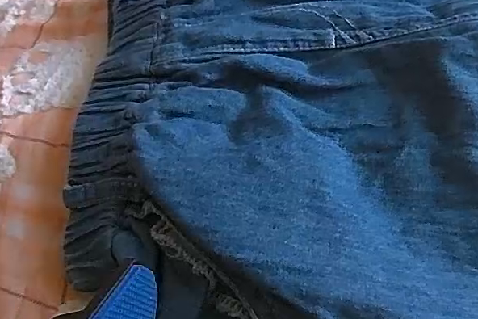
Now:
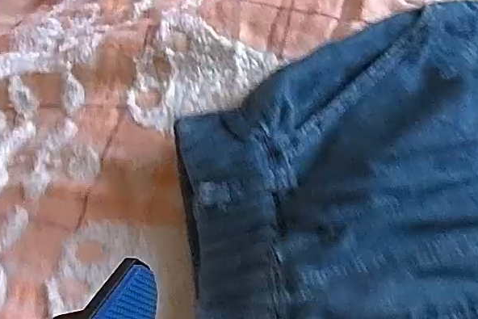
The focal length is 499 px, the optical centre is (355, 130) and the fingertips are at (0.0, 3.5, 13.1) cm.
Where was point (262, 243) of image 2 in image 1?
[153, 14]
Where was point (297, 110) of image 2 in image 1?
out of view
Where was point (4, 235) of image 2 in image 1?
out of view
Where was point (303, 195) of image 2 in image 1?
out of view
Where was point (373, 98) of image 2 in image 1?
out of view
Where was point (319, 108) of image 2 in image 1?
out of view
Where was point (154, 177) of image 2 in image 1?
[91, 8]
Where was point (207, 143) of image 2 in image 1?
out of view
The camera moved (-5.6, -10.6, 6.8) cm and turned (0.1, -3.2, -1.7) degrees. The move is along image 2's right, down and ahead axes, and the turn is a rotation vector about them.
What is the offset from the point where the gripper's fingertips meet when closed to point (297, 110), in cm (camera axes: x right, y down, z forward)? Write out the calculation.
In image 1: out of view, so can't triangulate
Depth by eye ≈ 21.1 cm
Right of the camera = (x - centre x) * depth / focal length = (297 - 355) * 21.1 / 499 = -2.5 cm
Down from the camera = (y - centre y) * depth / focal length = (110 - 130) * 21.1 / 499 = -0.8 cm
From the fingertips = (right, down, depth) - fingertips = (-2.5, -0.8, 21.1) - (0.0, 3.5, 13.1) = (-2.5, -4.3, 8.0) cm
Is that point where the fingertips would close? no
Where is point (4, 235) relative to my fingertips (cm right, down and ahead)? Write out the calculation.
In image 1: out of view, so can't triangulate
Depth by eye ≈ 20.2 cm
Right of the camera ≈ -17.7 cm
Down from the camera ≈ 5.3 cm
From the fingertips = (right, down, depth) - fingertips = (-17.7, 5.3, 20.2) - (0.0, 3.5, 13.1) = (-17.7, 1.8, 7.1) cm
Is that point where the fingertips would close? no
